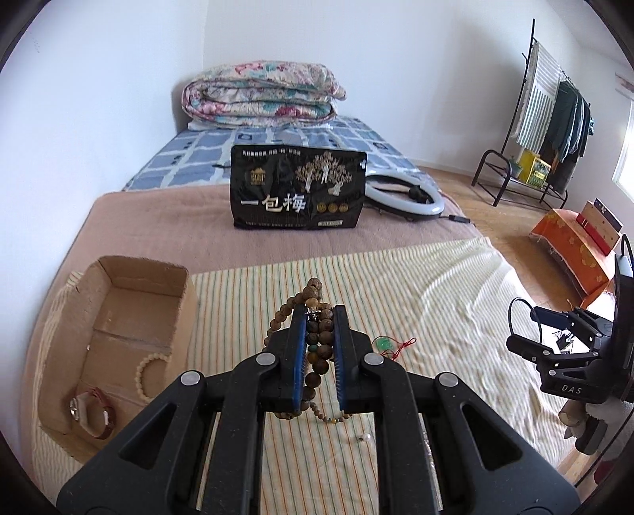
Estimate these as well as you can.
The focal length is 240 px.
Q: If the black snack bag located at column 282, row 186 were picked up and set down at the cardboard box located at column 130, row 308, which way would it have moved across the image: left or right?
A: left
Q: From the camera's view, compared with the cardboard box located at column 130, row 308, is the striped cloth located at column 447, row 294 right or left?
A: right
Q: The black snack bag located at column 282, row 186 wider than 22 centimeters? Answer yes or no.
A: no
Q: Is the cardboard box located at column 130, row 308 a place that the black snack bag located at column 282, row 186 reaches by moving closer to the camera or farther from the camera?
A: closer
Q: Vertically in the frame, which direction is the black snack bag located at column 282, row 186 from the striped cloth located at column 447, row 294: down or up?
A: up
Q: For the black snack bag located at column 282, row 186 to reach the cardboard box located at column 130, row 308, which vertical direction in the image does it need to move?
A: down
